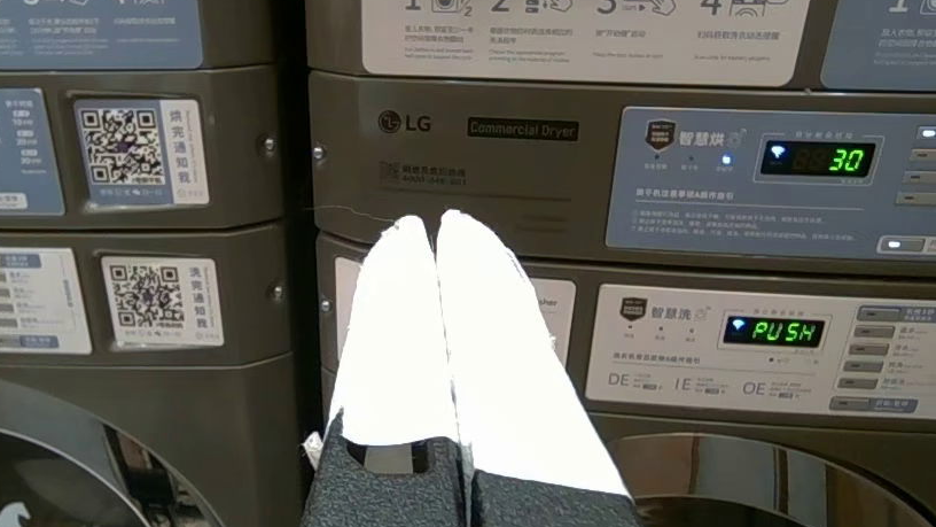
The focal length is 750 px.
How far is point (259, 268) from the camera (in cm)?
65.4
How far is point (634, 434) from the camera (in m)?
0.622
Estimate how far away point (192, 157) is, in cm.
59.9
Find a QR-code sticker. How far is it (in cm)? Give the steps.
Pixel: (163, 288)
Edge pixels: (111, 302), (219, 301)
Size in the image = √((219 - 111)² + (302 - 301)²) = 108 px
Real size ≈ 9.6 cm
Depth = focal length × real size / size in the image = 750 × 9.6 / 108 = 66.7 cm
